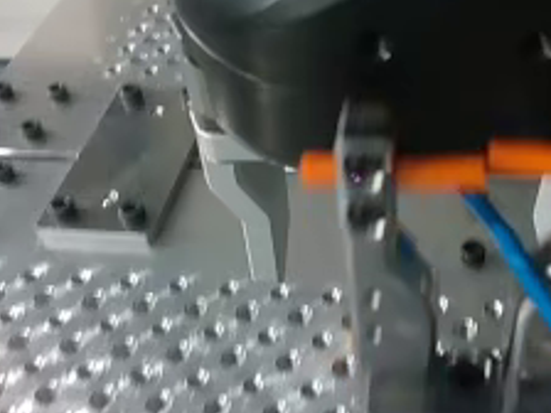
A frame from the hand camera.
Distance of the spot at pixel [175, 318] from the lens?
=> approximately 28.2 cm
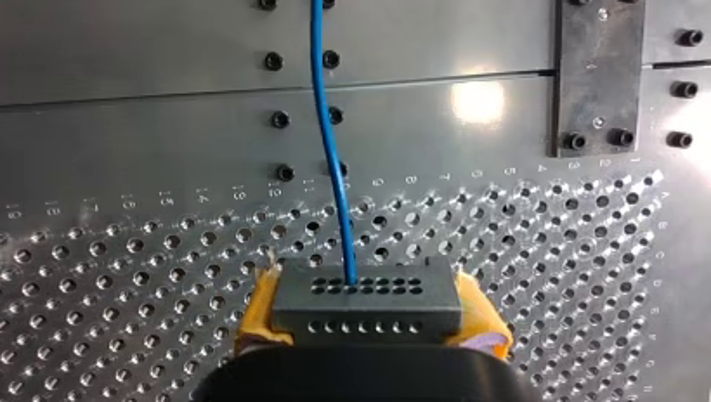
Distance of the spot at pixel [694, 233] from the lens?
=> approximately 33.8 cm
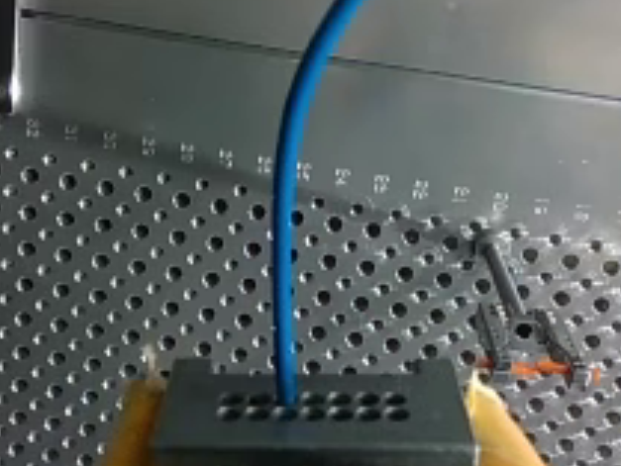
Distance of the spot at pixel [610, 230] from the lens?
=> approximately 44.6 cm
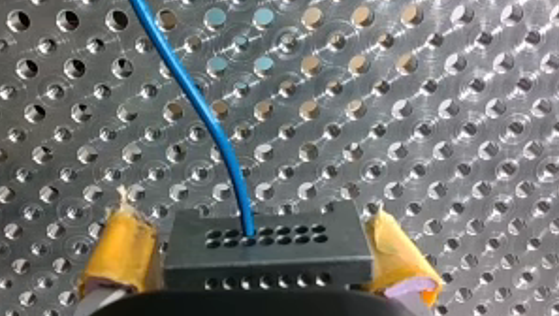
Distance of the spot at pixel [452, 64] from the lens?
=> approximately 24.4 cm
